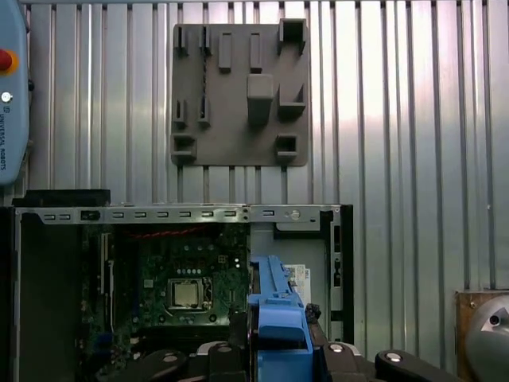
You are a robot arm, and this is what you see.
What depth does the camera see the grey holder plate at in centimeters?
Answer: 47.3
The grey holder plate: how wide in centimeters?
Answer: 20.2
